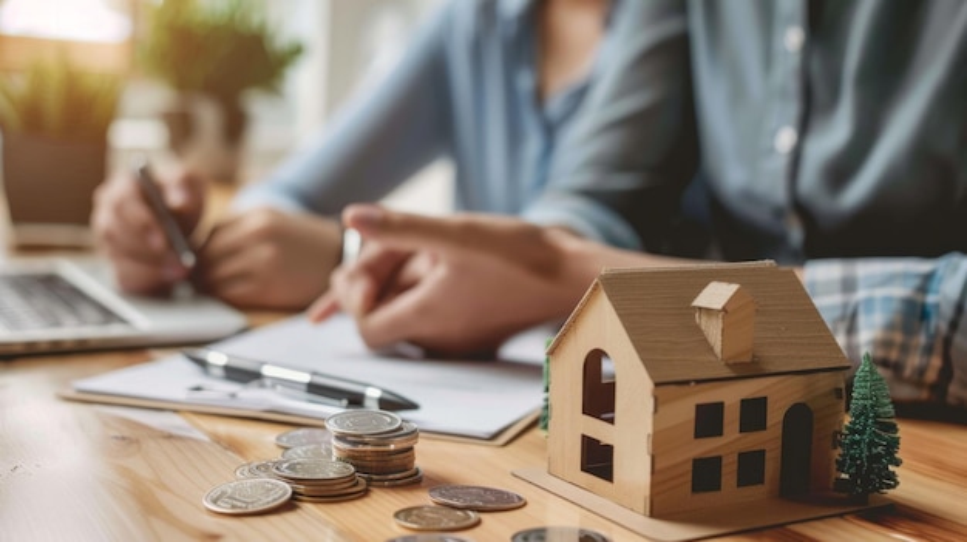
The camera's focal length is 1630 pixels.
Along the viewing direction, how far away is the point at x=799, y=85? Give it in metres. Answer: 0.880 metres
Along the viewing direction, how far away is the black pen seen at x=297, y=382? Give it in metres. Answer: 0.648 metres
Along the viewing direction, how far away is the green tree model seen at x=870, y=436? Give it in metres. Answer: 0.530 metres
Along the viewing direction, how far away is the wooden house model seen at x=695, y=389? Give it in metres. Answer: 0.503 metres
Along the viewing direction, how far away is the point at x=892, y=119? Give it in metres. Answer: 0.849 metres
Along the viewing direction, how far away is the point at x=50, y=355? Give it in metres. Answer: 0.748 metres
